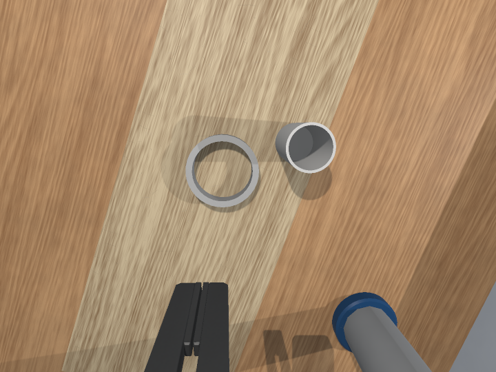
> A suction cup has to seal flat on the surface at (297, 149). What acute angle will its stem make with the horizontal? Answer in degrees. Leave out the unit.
90
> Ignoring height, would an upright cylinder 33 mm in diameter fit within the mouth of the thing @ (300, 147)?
yes
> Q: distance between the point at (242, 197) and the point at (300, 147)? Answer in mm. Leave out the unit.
100
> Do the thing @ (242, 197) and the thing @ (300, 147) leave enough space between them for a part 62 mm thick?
no
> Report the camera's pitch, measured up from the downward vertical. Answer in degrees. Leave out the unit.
11
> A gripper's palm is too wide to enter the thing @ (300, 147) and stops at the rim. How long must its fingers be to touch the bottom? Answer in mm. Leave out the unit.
84
